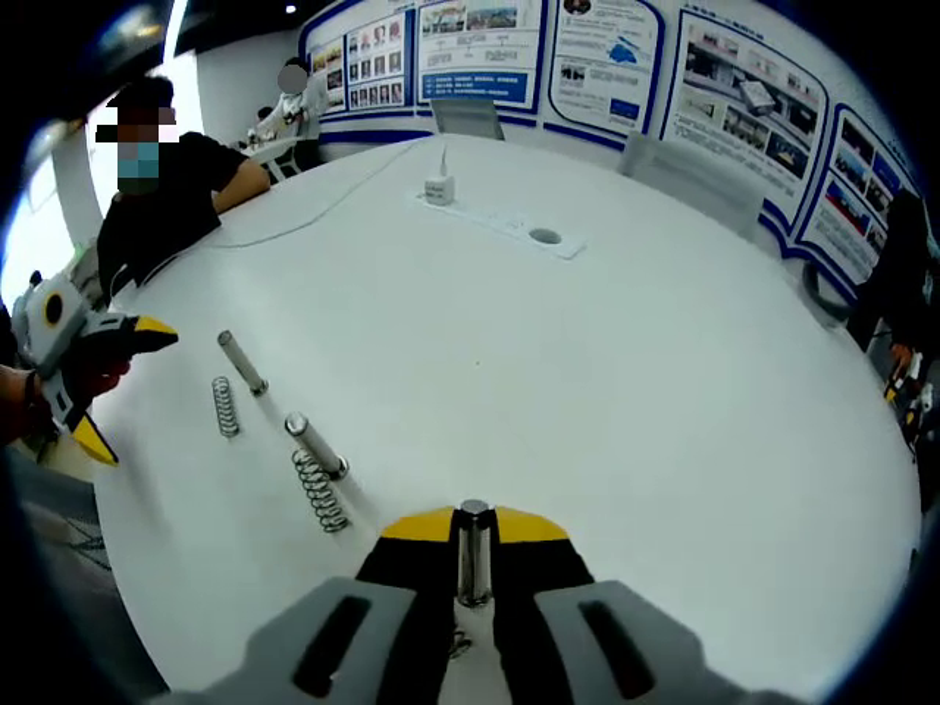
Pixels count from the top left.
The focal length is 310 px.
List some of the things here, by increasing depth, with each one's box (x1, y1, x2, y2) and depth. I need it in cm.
- metal spring: [292, 448, 350, 533], 14.4 cm
- metal spring: [212, 376, 239, 438], 17.1 cm
- white power adapter: [424, 147, 455, 206], 37.7 cm
- white chair: [617, 132, 764, 242], 56.6 cm
- white chair: [430, 98, 504, 141], 119.4 cm

